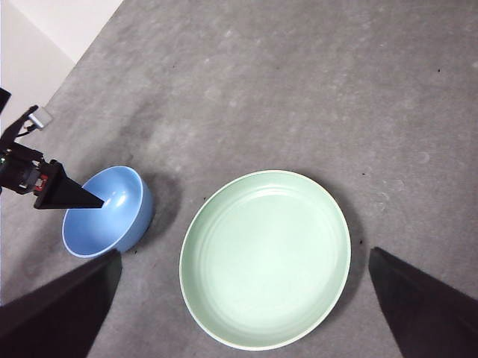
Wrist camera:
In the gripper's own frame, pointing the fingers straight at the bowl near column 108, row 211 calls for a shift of 20 cm left and 16 cm down.
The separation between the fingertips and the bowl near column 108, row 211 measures 44 cm.
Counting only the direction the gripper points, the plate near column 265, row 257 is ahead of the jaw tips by 22 cm.
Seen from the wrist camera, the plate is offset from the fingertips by 2 cm right.
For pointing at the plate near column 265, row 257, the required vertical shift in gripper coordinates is down.
